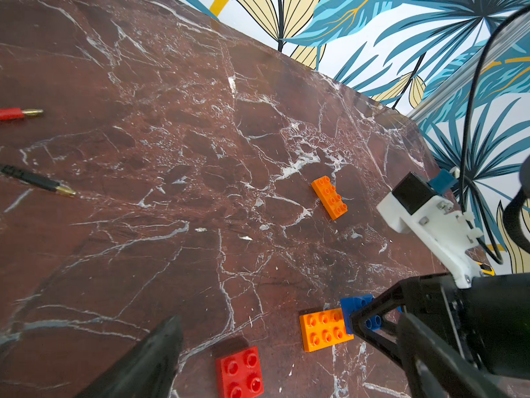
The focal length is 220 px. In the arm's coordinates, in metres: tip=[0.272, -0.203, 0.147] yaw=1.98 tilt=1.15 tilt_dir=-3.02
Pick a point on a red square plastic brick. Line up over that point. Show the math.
Red square plastic brick: pixel (239, 377)
Where the gripper would land: (204, 343)
Gap right in the image: about 0.028 m
Gap up in the image: about -0.022 m
Image right, in the arm's axes = (cos(yaw), sin(yaw)) = (cos(1.98), sin(1.98)) = (-0.398, 0.917)
Image up, in the arm's axes = (-sin(yaw), cos(yaw)) = (-0.917, -0.398)
Move = gap right * image right + gap up * image up = 0.028 * (-0.398, 0.917) + (-0.022) * (-0.917, -0.398) = (0.009, 0.034) m
Goal = tip + move = (0.272, -0.203) + (0.009, 0.034) = (0.281, -0.169) m
Distance to move = sqrt(0.009^2 + 0.034^2) = 0.035 m
Lined up before the move (within 0.02 m)? 0.035 >= 0.02, so no
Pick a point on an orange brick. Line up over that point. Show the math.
Orange brick: pixel (321, 325)
Where the gripper would land: (204, 343)
Gap right in the image: about 0.119 m
Gap up in the image: about 0.017 m
Image right, in the arm's axes = (cos(yaw), sin(yaw)) = (cos(1.98), sin(1.98)) = (-0.398, 0.917)
Image up, in the arm's axes = (-sin(yaw), cos(yaw)) = (-0.917, -0.398)
Move = gap right * image right + gap up * image up = 0.119 * (-0.398, 0.917) + 0.017 * (-0.917, -0.398) = (-0.063, 0.102) m
Goal = tip + move = (0.272, -0.203) + (-0.063, 0.102) = (0.209, -0.101) m
Distance to move = sqrt((-0.063)^2 + 0.102^2) = 0.120 m
Lined up before the move (within 0.02 m)? 0.120 >= 0.02, so no
